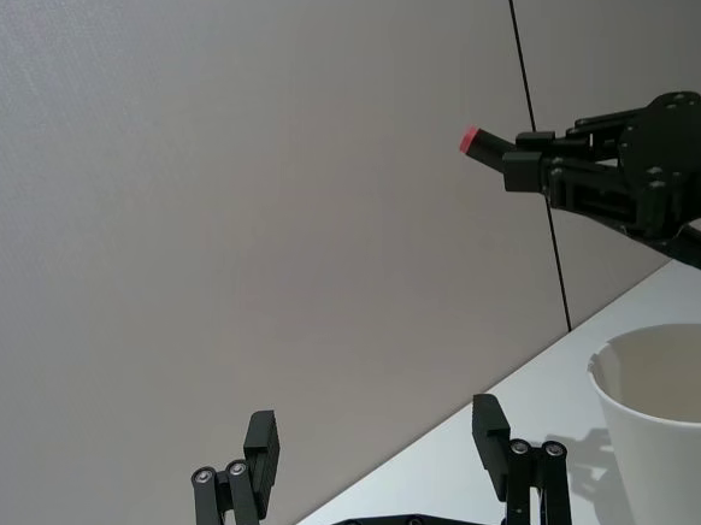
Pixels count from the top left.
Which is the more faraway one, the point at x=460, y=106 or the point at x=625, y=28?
point at x=625, y=28

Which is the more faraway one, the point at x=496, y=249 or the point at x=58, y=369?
point at x=496, y=249

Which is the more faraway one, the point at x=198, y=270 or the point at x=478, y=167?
point at x=478, y=167

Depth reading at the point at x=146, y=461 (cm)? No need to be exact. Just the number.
31

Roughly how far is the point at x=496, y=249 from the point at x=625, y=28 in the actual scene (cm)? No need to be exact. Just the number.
28

